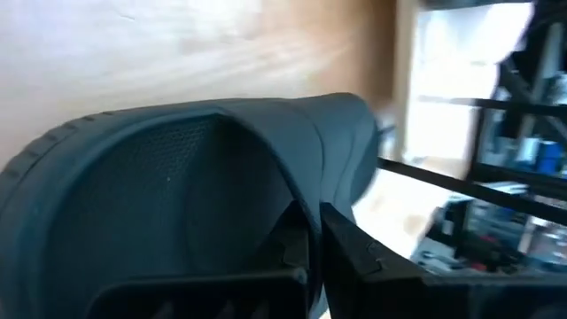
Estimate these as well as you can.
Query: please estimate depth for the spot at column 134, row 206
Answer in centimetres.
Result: Approximately 10.6 centimetres
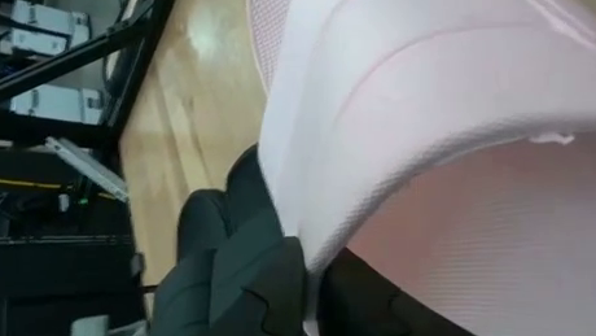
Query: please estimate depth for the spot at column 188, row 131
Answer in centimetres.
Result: Approximately 46.7 centimetres
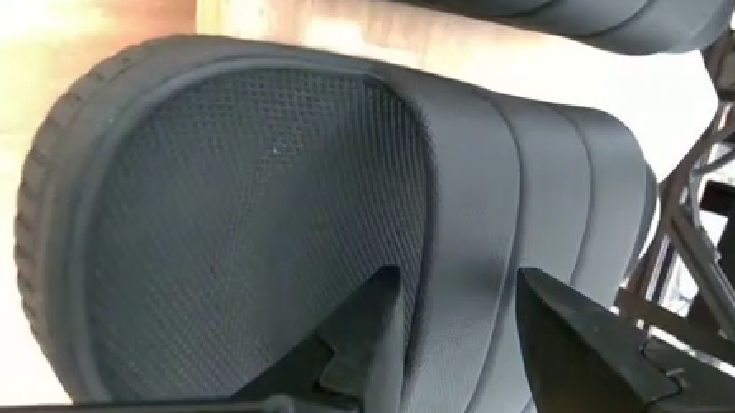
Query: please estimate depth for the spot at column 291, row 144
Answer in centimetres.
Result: Approximately 9.6 centimetres
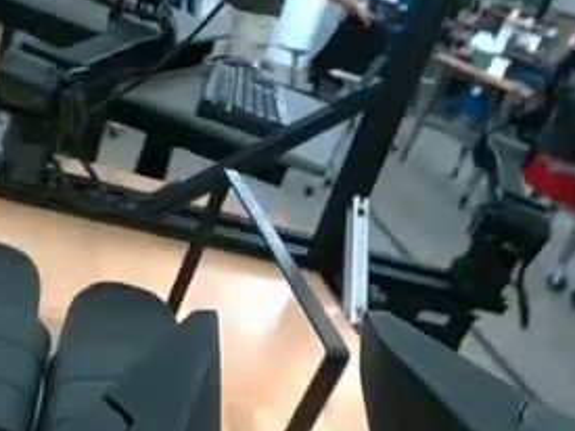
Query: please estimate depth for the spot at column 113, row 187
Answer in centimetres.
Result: Approximately 76.9 centimetres
